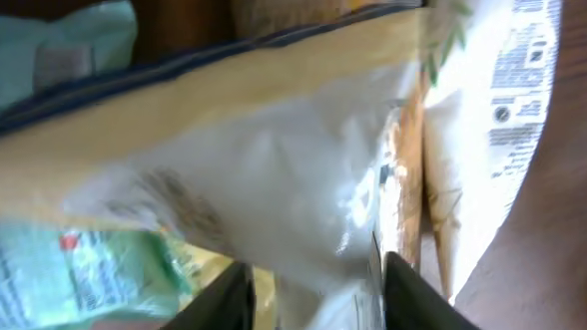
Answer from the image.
to get to the white packet @ (493, 26), which way does the gripper go and how far on each axis
A: 0.076 m to the right, 0.061 m up, 0.081 m forward B: 0.076 m to the right, 0.061 m down, 0.081 m forward C: 0.076 m to the left, 0.061 m up, 0.081 m forward D: 0.076 m to the left, 0.061 m down, 0.081 m forward
A
lateral offset of the pale green plastic packet @ (54, 52) from the gripper fingers?
A: 0.083 m to the right B: 0.083 m to the left
B
If we only count the gripper's forward direction, how far is the pale green plastic packet @ (54, 52) from the fingertips?
A: 0.021 m B: 0.034 m
B
